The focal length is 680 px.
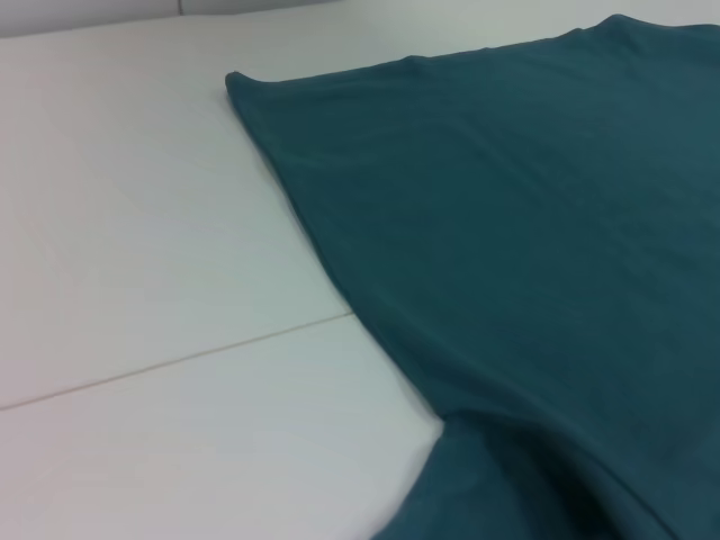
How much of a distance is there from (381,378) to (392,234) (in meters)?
0.125

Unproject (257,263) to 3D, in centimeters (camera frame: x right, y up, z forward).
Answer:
(-5.7, 0.6, 40.7)

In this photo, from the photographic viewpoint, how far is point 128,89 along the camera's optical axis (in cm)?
63.3

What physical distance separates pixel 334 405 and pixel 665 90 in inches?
18.07

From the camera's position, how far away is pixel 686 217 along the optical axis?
437mm

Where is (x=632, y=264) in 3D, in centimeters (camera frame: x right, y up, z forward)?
(16.1, 0.5, 39.7)

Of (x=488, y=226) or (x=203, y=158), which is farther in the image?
(x=203, y=158)

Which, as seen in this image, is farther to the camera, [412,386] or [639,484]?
[412,386]

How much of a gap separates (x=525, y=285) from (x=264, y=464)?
17.9cm

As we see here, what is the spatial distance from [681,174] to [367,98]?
0.256 meters

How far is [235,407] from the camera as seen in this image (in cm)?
31.4

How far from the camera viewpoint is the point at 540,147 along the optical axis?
52.0 centimetres

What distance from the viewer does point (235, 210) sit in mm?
457

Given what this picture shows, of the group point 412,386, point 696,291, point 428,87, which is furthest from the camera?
point 428,87

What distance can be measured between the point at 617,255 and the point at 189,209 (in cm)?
27.1

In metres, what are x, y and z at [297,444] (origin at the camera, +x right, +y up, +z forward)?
(-0.024, -0.073, 0.295)

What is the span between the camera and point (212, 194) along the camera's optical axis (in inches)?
18.76

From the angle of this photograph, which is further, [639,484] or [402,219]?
[402,219]

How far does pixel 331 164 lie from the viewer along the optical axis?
19.71 inches

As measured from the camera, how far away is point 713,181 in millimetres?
473

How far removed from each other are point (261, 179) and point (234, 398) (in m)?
0.215

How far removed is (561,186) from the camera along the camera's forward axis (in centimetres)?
47.2

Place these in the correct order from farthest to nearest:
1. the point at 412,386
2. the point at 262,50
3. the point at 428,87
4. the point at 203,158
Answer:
the point at 262,50
the point at 428,87
the point at 203,158
the point at 412,386
